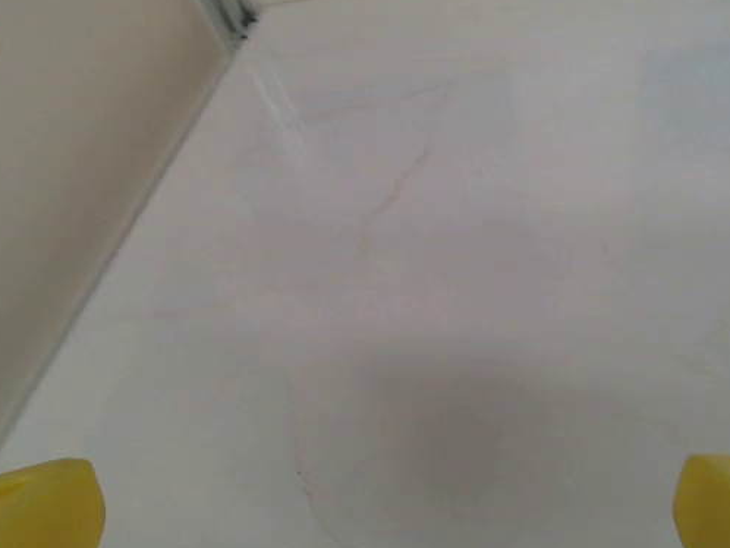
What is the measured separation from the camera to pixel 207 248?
37.6 cm

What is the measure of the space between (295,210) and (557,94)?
18.3 cm

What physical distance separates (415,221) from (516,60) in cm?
15.3

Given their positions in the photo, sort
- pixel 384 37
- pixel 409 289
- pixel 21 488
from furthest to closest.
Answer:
pixel 384 37 > pixel 409 289 > pixel 21 488

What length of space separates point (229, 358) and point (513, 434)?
15.6cm

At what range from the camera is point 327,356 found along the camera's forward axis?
295 millimetres

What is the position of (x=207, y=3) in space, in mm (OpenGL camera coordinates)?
(-159, 272, -579)

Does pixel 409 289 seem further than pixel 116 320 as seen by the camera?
No

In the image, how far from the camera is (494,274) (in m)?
0.293

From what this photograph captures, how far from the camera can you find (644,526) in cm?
20.6

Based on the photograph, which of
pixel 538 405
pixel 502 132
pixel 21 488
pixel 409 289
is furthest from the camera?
pixel 502 132

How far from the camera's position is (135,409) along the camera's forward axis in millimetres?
313

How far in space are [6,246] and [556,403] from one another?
1.216ft

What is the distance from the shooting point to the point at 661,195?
29.1 cm

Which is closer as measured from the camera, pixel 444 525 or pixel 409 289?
pixel 444 525

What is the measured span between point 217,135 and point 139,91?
11.1 centimetres

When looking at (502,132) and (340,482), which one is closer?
(340,482)

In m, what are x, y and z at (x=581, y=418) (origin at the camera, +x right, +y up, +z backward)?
(0.090, -0.060, -0.237)

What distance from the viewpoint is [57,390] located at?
0.340 metres

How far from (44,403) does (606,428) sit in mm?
303

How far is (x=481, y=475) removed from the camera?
0.235m

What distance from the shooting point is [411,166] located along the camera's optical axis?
1.194 feet

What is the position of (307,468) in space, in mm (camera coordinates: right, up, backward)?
(-26, -88, -261)
